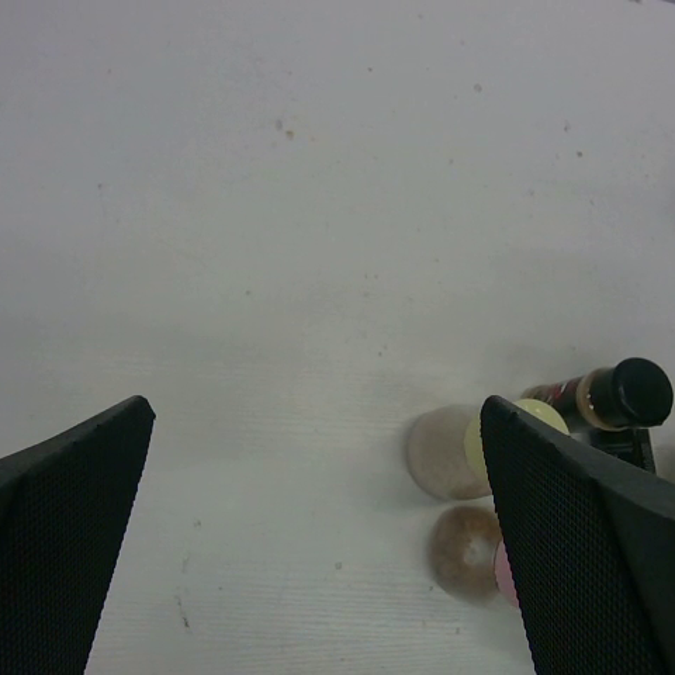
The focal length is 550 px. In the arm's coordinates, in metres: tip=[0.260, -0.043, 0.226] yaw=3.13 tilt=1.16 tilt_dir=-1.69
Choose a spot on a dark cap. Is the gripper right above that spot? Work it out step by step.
Dark cap: pixel (632, 394)
Spot straight below the gripper: (243, 479)
Offset right in the picture ≈ 0.210 m
Offset up in the picture ≈ 0.043 m
Picture right, in the arm's axes = (cos(yaw), sin(yaw)) = (cos(3.13), sin(3.13)) = (-1.000, 0.012)
Picture up, in the arm's axes = (-sin(yaw), cos(yaw)) = (-0.012, -1.000)
Move = offset right * picture right + offset up * picture up = 0.210 * (-1.000, 0.012) + 0.043 * (-0.012, -1.000) = (-0.211, -0.040) m
Target = tip + move = (0.260, -0.043) + (-0.211, -0.040) = (0.049, -0.083) m
Distance to move = sqrt((-0.211)^2 + (-0.040)^2) = 0.215 m
Lined up (within 0.02 m)? 0.215 >= 0.02, so no
